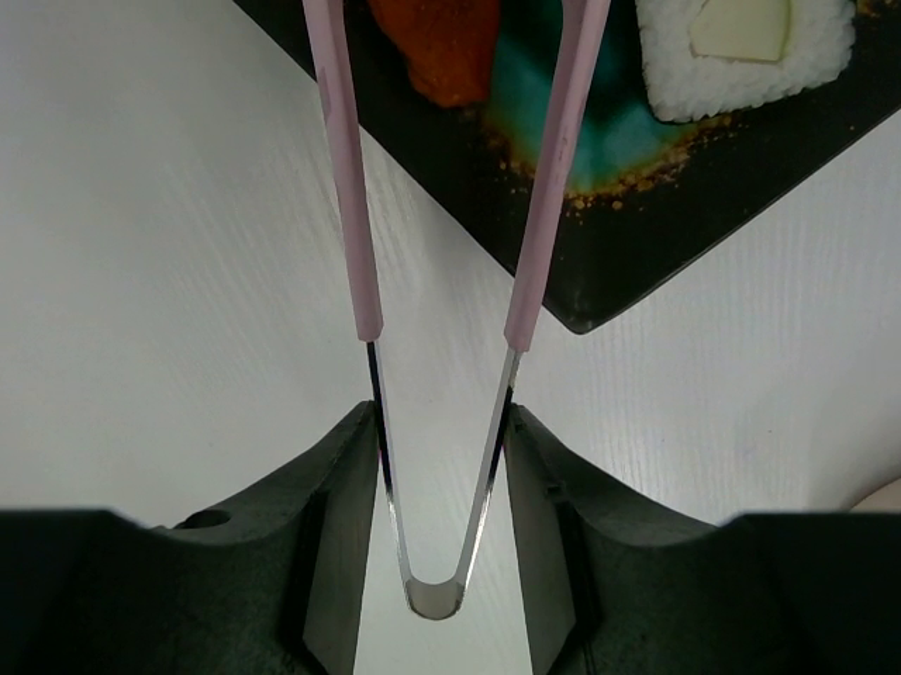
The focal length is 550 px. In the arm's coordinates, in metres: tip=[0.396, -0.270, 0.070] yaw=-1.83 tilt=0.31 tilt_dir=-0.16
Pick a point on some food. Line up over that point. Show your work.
Food: at (693, 85)
Spot straight below the gripper: (452, 315)
Gap right in the picture ≈ 0.053 m
Gap up in the picture ≈ 0.080 m
Picture right, in the arm's axes = (cos(yaw), sin(yaw)) = (cos(-1.83), sin(-1.83)) = (-0.256, -0.967)
Picture up, in the arm's axes = (-sin(yaw), cos(yaw)) = (0.967, -0.256)
Move = gap right × picture right + gap up × picture up = 0.053 × (-0.256, -0.967) + 0.080 × (0.967, -0.256) = (0.064, -0.072) m
New position = tip + move = (0.396, -0.270) + (0.064, -0.072) = (0.460, -0.342) m
Length of the move = √(0.064² + (-0.072)²) = 0.096 m
Lined up before the move (within 0.02 m)? 0.096 ≥ 0.02, so no
